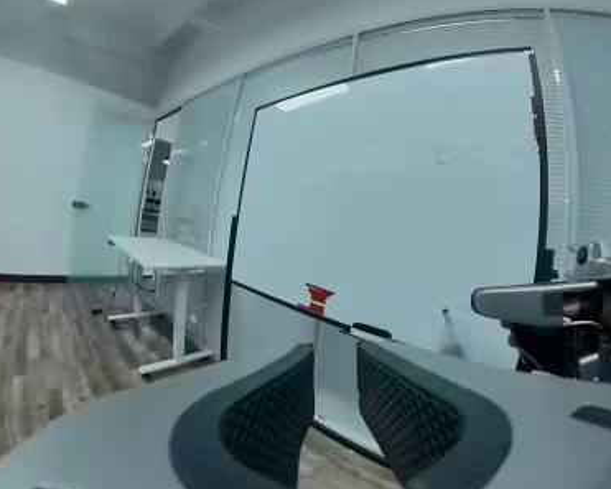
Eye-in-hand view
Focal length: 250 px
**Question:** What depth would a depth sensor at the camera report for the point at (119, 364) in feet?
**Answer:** 5.0 ft.

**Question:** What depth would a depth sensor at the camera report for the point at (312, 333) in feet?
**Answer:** 4.5 ft.

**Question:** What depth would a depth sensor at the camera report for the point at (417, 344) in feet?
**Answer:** 2.1 ft.

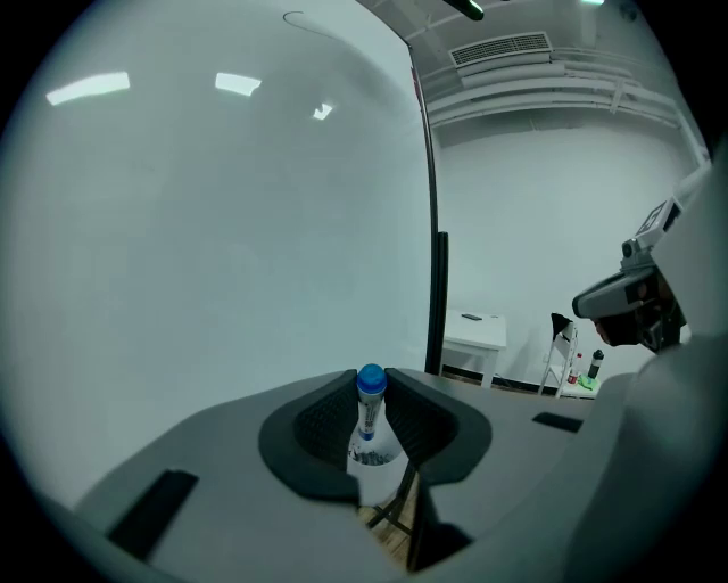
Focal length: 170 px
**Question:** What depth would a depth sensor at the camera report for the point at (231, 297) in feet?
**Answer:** 0.3 ft.

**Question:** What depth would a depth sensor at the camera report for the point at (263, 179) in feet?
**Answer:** 0.3 ft.

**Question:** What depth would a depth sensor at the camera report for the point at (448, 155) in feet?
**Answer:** 4.7 ft.

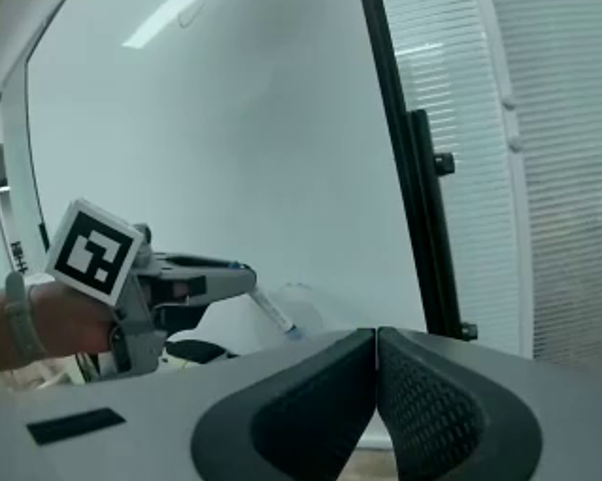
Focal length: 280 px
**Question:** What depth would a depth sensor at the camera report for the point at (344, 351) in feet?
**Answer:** 0.3 ft.

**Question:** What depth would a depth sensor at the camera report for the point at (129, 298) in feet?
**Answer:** 0.8 ft.

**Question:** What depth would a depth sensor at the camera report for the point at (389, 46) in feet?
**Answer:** 0.8 ft.

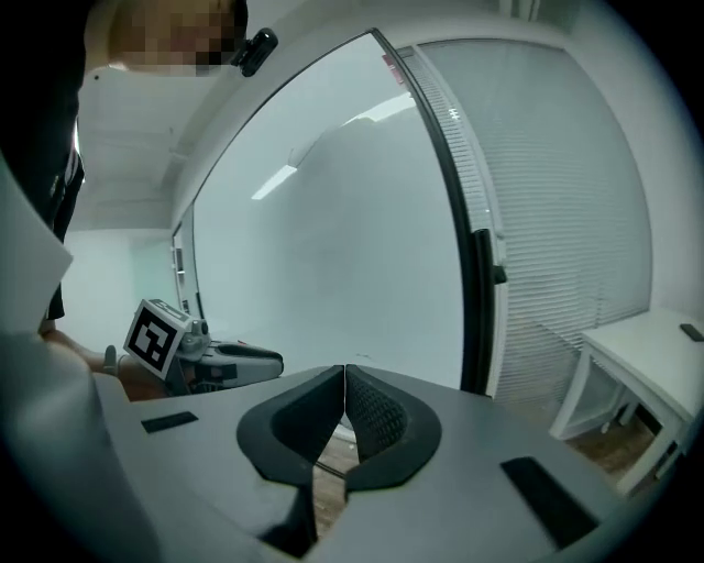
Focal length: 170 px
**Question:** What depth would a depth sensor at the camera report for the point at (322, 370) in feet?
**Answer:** 0.3 ft.

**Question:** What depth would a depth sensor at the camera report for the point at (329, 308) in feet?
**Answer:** 1.0 ft.

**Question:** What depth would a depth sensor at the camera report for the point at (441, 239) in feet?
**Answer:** 0.6 ft.

